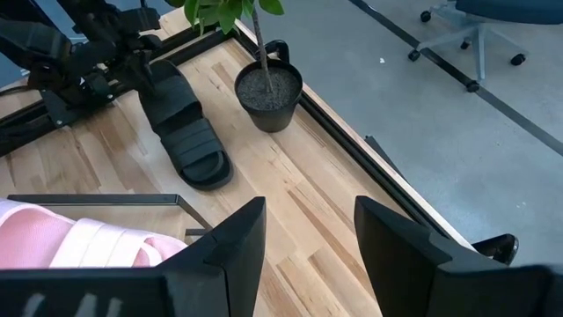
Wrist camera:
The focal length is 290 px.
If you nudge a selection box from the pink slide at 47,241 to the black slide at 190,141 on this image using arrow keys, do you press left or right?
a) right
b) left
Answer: a
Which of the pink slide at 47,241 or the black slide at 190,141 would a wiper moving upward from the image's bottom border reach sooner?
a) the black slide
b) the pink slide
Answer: b
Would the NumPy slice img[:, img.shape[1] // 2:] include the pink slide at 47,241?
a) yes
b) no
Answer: b
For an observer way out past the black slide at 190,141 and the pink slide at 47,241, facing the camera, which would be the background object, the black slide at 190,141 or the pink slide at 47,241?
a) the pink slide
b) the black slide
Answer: a
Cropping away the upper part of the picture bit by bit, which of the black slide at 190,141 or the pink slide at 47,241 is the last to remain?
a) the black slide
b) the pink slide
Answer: b
